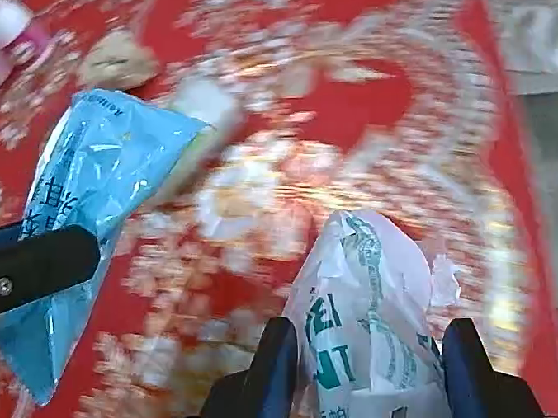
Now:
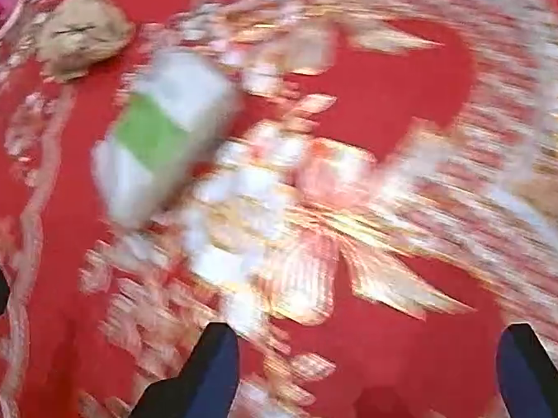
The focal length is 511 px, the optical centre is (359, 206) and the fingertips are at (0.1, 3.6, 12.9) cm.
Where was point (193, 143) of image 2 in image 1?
[207, 145]
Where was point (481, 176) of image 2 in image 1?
[413, 159]
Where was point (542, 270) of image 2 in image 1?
[456, 218]
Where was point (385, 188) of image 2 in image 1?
[345, 170]
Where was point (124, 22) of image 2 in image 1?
[152, 60]
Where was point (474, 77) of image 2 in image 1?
[412, 96]
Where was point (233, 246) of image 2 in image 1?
[233, 215]
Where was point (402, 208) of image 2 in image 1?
[356, 182]
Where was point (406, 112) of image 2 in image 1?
[363, 121]
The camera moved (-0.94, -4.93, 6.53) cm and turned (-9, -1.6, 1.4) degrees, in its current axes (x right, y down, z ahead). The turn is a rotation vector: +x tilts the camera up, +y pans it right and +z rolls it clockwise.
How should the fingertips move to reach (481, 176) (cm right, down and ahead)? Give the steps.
In image 1: (413, 159)
Lens distortion: small
Without the rotation = (413, 159) rotated by (9, 1.6, -1.4) degrees = (427, 74)
Parallax in y = 74 - 176 = -102 px
Pixels from centre = 74 - 206 = -132 px
Depth = (focal length × move down - pixels from centre × move ahead) / parallax = (511 × (-4.93) - (-132) × 6.53) / (-102) = (-2519.23 - (-861.96)) / (-102) = -1657.27 / (-102) = 16.2 cm
Right of the camera = (x - centre x) × depth / focal length = (481 - 359) × 16.2 / 511 = 3.9 cm
Down from the camera = (y - centre y) × depth / focal length = (176 - 206) × 16.2 / 511 = -1.0 cm
Offset = (right, down, depth) - fingertips = (3.9, -1.0, 16.2) - (0.1, 3.6, 12.9) = (3.8, -4.6, 3.3) cm
Would closing now pinch that exact spot? no
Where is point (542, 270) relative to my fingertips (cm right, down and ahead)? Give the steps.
In image 1: (456, 218)
Lens distortion: small
Without the rotation = (456, 218) rotated by (9, 1.6, -1.4) degrees = (471, 135)
Parallax in y = 135 - 270 = -135 px
Pixels from centre = 135 - 206 = -71 px
Depth = (focal length × move down - pixels from centre × move ahead) / parallax = (511 × (-4.93) - (-71) × 6.53) / (-135) = (-2519.23 - (-463.63)) / (-135) = -2055.6 / (-135) = 15.2 cm
Right of the camera ≈ 5.8 cm
Down from the camera ≈ 2.0 cm
Offset = (right, down, depth) - fingertips = (5.8, 2.0, 15.2) - (0.1, 3.6, 12.9) = (5.7, -1.6, 2.3) cm
Would closing now pinch that exact spot? no
